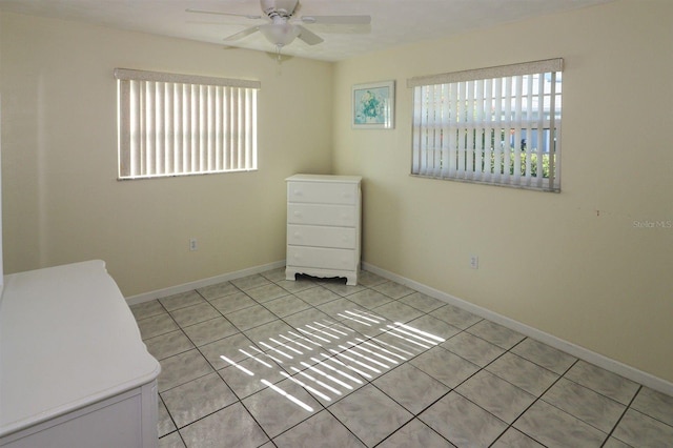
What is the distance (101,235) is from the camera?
137 inches

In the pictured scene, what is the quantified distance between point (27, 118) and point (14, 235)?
875 mm

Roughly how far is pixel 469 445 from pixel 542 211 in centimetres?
177

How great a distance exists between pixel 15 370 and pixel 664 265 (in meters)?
3.21

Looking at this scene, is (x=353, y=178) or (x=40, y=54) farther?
(x=353, y=178)

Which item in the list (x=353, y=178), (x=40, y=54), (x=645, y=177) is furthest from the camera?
(x=353, y=178)

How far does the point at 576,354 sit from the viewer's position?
9.58 ft

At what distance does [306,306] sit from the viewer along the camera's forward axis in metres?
3.73

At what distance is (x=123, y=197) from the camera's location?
356 cm

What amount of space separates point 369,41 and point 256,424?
10.5 ft

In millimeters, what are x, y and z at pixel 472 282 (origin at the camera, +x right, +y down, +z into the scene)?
(1191, 511, 3607)

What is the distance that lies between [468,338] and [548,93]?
189 centimetres

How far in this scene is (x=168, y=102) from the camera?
373 cm

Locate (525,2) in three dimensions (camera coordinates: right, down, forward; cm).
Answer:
(121, -142, 265)

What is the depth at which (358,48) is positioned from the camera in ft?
13.2

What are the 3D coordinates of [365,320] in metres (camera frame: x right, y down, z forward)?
(0.24, 0.81, 3.48)

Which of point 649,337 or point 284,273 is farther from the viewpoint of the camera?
point 284,273

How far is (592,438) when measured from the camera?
2125 mm

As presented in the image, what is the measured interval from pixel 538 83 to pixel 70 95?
3536 millimetres

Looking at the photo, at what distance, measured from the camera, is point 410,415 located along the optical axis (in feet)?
7.46

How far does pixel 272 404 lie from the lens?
7.76 feet

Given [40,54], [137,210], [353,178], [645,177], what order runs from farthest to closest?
1. [353,178]
2. [137,210]
3. [40,54]
4. [645,177]

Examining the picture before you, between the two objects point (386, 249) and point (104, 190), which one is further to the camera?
point (386, 249)
